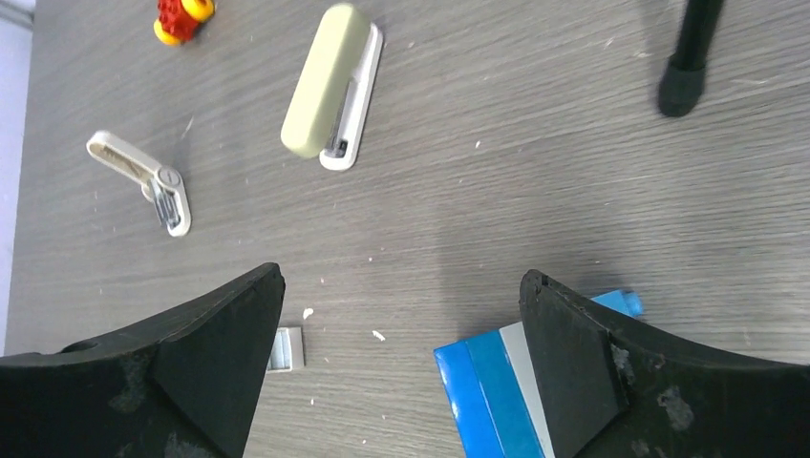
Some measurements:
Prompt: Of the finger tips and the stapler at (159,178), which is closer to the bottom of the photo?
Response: the finger tips

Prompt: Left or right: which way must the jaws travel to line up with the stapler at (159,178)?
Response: left

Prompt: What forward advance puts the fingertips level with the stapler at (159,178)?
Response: ~198 mm

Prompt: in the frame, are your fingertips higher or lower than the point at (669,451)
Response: higher

